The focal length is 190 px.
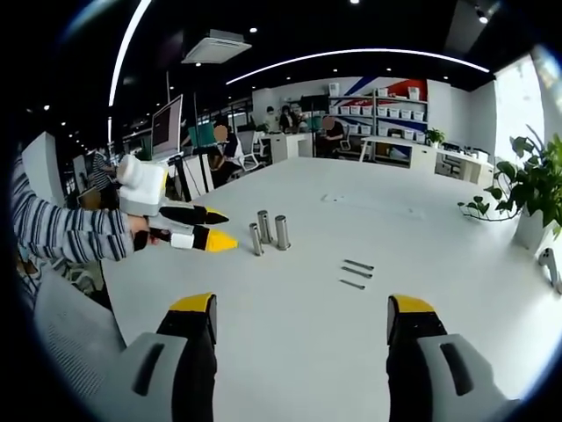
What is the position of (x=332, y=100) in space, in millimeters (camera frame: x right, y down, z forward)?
(1199, -3458, 4774)

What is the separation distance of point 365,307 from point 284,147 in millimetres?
3544

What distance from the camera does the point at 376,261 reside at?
0.291m

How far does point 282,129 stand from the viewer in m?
4.380

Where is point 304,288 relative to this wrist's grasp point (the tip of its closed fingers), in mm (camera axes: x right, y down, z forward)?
(13, 46, 131)

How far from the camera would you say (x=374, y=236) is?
0.358 metres

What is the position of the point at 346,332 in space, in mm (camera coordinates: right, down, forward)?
(65, 142, 184)

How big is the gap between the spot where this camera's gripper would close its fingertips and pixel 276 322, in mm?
113

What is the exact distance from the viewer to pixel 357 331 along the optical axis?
0.602 ft

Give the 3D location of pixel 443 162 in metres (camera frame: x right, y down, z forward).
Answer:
(3.322, -1.166, 2.985)

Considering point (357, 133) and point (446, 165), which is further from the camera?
point (357, 133)

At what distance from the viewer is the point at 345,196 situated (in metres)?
0.552

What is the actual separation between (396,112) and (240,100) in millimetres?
4901

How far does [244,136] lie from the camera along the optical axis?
8.607 feet

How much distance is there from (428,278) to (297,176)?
634 mm

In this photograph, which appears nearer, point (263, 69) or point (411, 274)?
point (411, 274)

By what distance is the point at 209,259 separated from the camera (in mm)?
322

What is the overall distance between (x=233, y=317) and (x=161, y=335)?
0.507ft

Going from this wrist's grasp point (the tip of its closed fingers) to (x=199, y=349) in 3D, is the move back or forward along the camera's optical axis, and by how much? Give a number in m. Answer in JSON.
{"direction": "back", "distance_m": 0.049}

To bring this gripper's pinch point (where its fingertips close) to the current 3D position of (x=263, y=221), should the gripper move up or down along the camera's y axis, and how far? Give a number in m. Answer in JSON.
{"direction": "up", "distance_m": 0.049}

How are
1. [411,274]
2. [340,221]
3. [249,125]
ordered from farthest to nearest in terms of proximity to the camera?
[249,125], [340,221], [411,274]

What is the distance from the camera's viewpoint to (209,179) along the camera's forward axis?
82.19 inches

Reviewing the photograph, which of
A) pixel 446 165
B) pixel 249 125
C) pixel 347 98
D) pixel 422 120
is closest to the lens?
pixel 446 165

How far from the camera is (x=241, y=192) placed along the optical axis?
635 millimetres

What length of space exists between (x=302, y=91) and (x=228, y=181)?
14.327 feet

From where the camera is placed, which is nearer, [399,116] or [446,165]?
[446,165]

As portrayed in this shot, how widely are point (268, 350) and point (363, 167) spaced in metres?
0.894
